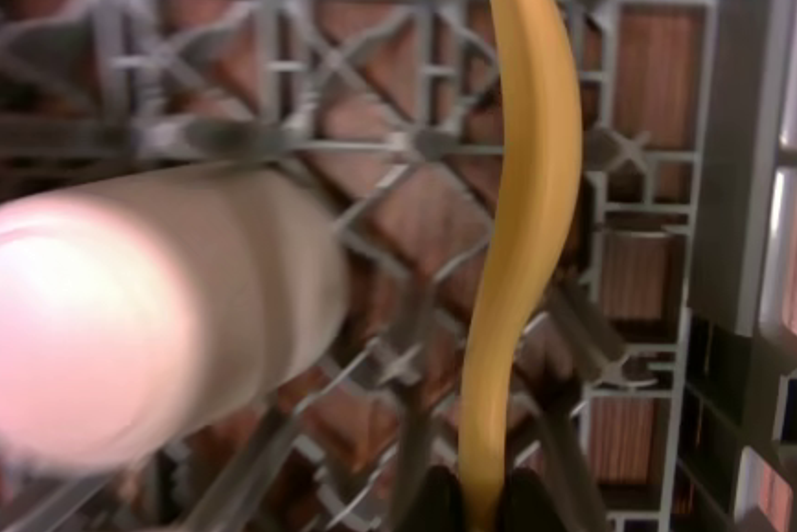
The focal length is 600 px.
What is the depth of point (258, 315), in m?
0.144
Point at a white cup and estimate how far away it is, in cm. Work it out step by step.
Position in the image: (138, 295)
Edge pixels: (106, 180), (161, 444)
Size in pixels = √((161 - 106)² + (444 - 180)²) = 270 px
Actual size ≈ 5.7 cm
Distance = focal length · actual size / size in pixels = 600 · 5.7 / 270 = 12.7 cm
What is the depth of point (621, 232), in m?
0.222
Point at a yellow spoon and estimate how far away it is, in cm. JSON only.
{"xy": [540, 76], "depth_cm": 8.9}
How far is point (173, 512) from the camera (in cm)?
23.9
